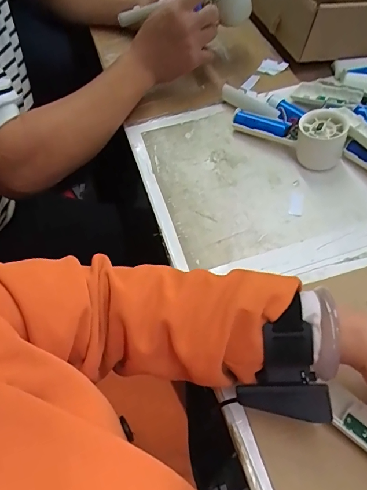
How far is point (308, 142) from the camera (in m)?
0.471
